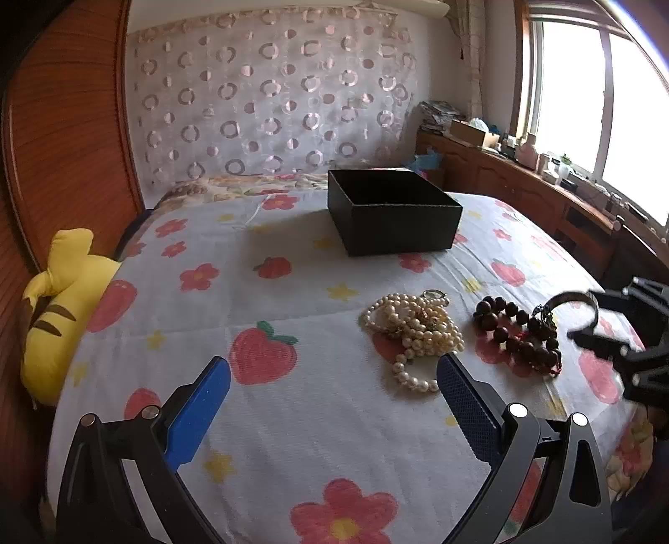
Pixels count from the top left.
What distance is the spot at pixel <220, 135> from the camera at?
1600 mm
Give the 3D distance separating the spot at pixel <363, 93> and the spot at pixel <365, 110>.
147 mm
Looking at this photo, would you say the spot at pixel <248, 342> is nearer to the camera than the spot at pixel <365, 110>?
Yes
The spot at pixel <154, 363> or the spot at pixel <367, 297>: which one is farther away from the camera?
The spot at pixel <367, 297>
Depth reading at the spot at pixel <238, 448>?
117 mm
